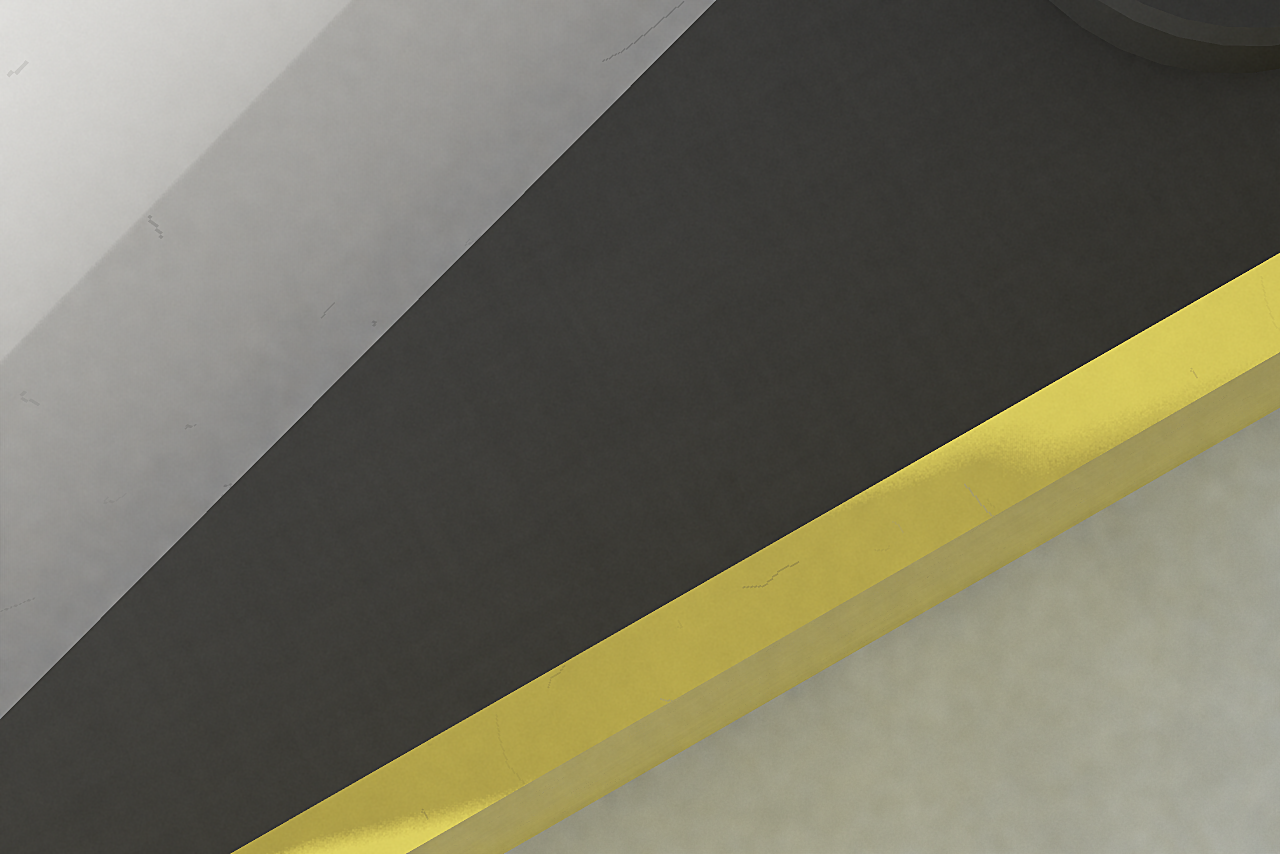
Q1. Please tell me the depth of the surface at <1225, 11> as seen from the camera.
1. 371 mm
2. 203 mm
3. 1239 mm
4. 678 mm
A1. 4. 678 mm

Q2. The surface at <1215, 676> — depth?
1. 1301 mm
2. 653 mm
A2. 1. 1301 mm

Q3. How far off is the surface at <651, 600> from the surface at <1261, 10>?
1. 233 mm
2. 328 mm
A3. 1. 233 mm

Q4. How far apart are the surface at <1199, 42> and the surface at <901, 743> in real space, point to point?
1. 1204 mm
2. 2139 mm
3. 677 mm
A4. 3. 677 mm

